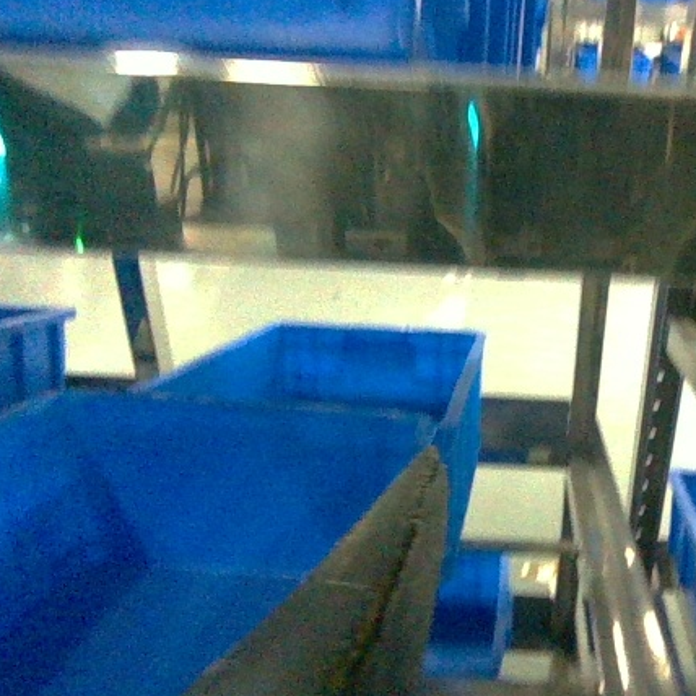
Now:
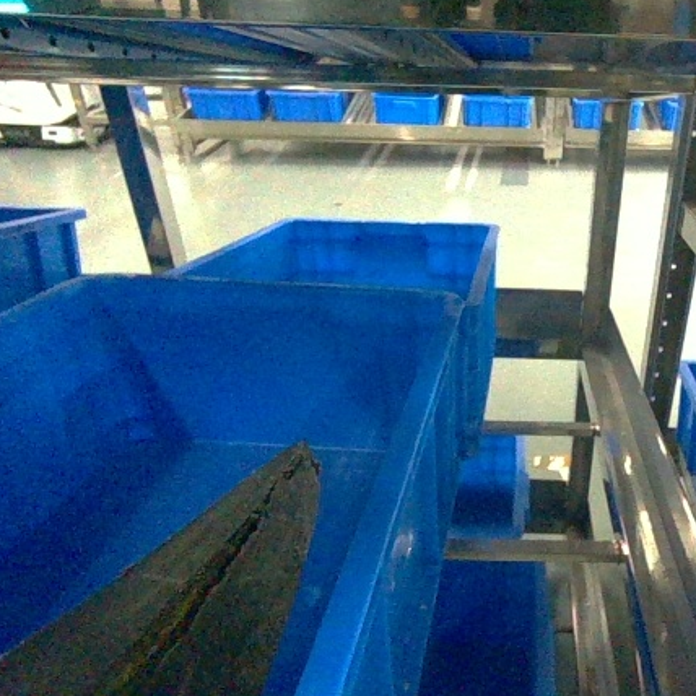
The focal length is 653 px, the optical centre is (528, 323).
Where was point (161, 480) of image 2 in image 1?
[112, 611]
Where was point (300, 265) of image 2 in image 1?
[285, 369]
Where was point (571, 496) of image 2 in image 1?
[557, 615]
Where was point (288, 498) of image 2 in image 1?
on the gripper
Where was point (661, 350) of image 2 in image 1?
[649, 460]
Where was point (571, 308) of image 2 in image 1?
[558, 416]
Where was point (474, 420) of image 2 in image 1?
[450, 541]
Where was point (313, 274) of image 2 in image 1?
[297, 378]
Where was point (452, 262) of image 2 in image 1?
[439, 369]
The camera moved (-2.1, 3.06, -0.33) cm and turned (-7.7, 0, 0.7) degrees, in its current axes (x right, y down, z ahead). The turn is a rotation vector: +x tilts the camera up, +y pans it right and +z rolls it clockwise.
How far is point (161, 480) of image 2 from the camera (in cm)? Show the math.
In image 1: (112, 611)
Lens distortion: small
Without the rotation = (112, 611) rotated by (7.7, 0, -0.7) degrees = (135, 516)
Parallax in y = 516 - 480 = 36 px
Pixels from centre = 516 - 323 = 193 px
Depth = (focal length × move down - pixels from centre × move ahead) / parallax = (653 × 3.06 - 193 × (-0.33)) / 36 = (1998.18 - (-63.69)) / 36 = 2061.87 / 36 = 57.3 cm
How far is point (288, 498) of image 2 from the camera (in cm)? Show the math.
In image 1: it moves with the camera, so can't triangulate
Estimated depth ≈ 8.7 cm
